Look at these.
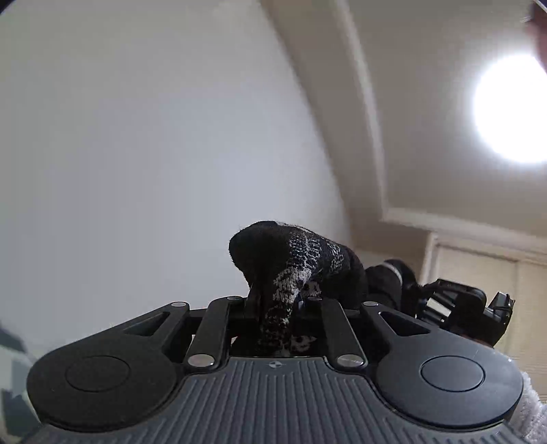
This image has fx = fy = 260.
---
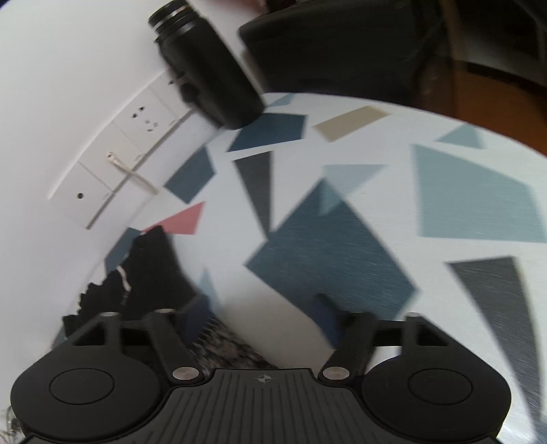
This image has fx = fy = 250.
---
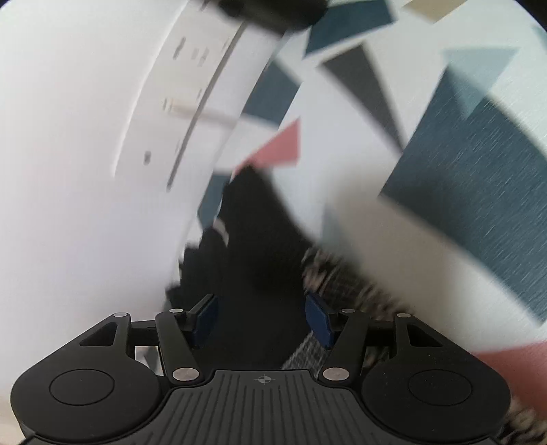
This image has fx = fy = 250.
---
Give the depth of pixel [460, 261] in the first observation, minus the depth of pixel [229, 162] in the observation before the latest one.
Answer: 161.1 cm
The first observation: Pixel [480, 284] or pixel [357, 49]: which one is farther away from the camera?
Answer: Pixel [480, 284]
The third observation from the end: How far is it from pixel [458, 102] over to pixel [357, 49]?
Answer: Around 67.7 cm
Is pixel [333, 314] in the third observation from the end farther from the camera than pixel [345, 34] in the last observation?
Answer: No
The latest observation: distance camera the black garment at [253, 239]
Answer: Around 24.7 cm
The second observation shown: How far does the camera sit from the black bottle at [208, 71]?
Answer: Around 32.1 cm
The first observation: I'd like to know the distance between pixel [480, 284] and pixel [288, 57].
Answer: Around 244.0 cm
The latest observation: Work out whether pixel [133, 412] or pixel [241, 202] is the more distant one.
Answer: Pixel [241, 202]
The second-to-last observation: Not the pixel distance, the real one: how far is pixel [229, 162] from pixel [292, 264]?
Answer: Around 20.8 cm
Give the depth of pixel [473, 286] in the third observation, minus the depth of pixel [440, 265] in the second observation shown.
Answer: -5.8 cm
